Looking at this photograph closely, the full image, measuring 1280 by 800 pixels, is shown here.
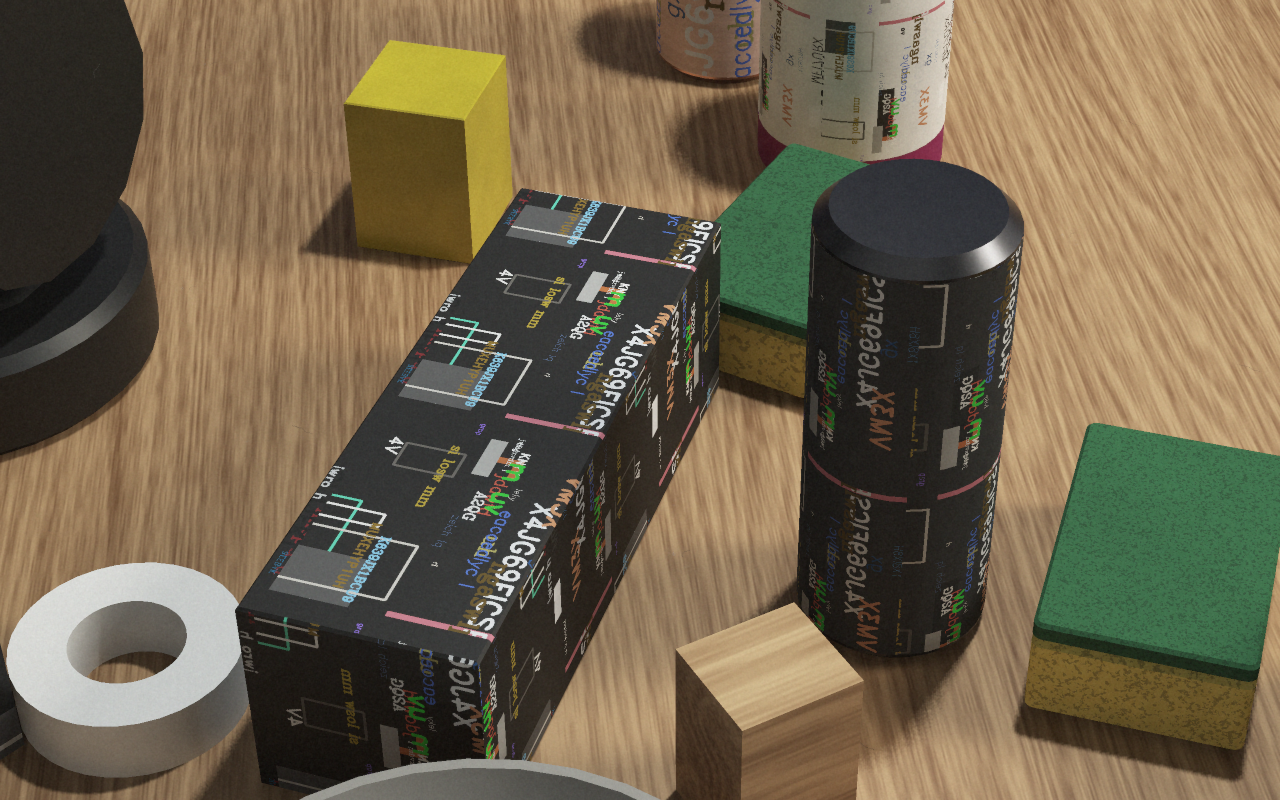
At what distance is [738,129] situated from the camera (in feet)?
2.901

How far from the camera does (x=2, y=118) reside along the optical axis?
0.684 meters

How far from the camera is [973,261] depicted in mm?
584

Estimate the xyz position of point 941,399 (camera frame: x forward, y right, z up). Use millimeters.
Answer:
(605, 76, 0)

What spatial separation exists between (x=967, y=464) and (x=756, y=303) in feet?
0.463

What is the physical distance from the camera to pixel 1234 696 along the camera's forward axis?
0.622 m

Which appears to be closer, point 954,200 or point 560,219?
point 954,200

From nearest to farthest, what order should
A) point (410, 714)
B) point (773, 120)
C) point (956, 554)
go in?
point (410, 714)
point (956, 554)
point (773, 120)

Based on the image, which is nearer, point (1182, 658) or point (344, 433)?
point (1182, 658)

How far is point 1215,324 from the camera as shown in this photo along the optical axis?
786 mm

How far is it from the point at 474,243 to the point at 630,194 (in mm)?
67

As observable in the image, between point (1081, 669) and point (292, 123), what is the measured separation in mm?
396

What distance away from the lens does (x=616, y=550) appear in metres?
0.678

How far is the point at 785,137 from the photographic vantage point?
2.773 ft

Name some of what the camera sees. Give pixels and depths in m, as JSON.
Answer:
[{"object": "can", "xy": [904, 402], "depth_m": 0.605}]

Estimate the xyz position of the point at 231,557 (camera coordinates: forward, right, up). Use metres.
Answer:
(0.700, -0.119, -0.046)

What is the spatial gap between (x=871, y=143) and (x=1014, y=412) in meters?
0.130

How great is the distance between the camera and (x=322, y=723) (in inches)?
23.87
